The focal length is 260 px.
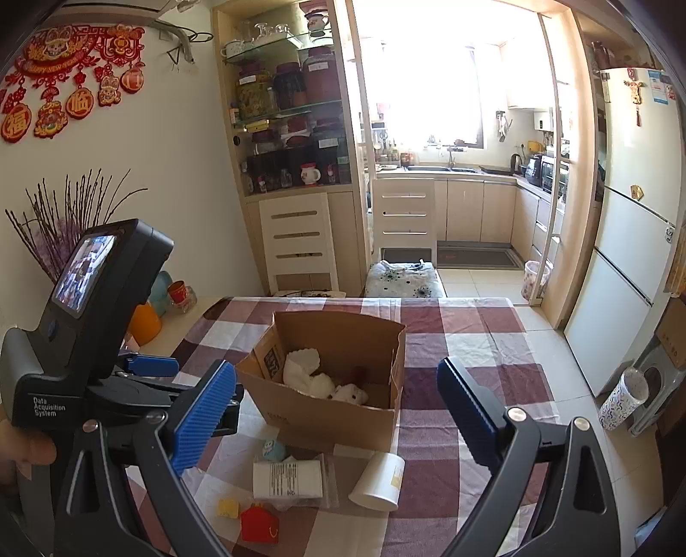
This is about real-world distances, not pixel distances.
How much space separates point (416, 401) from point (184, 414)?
0.434 meters

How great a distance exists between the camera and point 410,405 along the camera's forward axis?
1.377ft

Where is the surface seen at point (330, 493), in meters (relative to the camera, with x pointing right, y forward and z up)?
(-0.012, 0.296, -0.303)

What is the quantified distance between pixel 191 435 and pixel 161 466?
2.4 cm

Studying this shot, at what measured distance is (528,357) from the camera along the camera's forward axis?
45.2 cm

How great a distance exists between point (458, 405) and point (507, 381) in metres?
0.456

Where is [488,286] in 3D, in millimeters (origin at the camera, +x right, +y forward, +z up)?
(1216, 1891, 4)

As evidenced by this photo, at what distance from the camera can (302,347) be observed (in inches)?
18.06

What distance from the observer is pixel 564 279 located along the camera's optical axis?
1345 mm

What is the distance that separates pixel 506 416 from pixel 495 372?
1.552 ft

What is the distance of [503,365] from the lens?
0.451 meters

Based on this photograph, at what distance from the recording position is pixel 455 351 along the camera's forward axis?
20.07 inches

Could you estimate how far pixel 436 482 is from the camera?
298 millimetres

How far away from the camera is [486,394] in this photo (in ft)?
0.265

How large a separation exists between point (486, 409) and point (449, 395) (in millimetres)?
23

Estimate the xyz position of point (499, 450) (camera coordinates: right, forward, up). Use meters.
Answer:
(0.052, 0.061, -0.053)

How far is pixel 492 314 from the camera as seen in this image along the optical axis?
59.0 centimetres
